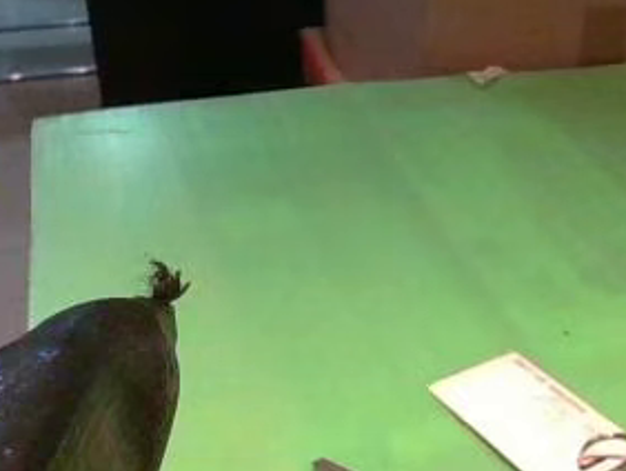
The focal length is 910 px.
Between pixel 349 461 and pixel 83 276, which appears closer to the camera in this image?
pixel 349 461

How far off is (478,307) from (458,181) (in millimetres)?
138

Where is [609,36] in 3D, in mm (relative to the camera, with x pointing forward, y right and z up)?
(751, 254, 170)

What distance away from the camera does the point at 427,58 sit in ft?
2.375

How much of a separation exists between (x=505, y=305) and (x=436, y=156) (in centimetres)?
17.3

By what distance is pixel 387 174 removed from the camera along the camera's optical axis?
57.9 centimetres

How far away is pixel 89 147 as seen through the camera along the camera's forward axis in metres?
0.617

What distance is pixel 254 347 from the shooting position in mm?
426

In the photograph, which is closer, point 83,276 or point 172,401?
point 172,401

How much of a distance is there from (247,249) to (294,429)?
0.149m

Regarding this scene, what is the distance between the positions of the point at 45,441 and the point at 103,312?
0.021 meters

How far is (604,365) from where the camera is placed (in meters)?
0.406

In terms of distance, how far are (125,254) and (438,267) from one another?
6.73 inches

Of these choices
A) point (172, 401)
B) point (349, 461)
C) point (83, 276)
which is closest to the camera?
point (172, 401)

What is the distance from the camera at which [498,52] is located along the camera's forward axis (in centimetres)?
73.2

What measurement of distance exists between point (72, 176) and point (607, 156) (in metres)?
0.352

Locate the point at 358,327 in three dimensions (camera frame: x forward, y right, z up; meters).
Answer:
(0.438, 0.023, -0.045)

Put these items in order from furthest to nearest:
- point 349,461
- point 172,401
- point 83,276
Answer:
point 83,276 > point 349,461 > point 172,401

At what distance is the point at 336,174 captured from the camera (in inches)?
22.81

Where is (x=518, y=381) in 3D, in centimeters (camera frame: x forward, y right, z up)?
(39.5, 9.2, -6.5)

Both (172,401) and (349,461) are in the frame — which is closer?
(172,401)

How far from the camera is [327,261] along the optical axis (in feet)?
1.615

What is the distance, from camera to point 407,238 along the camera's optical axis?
51.1 centimetres
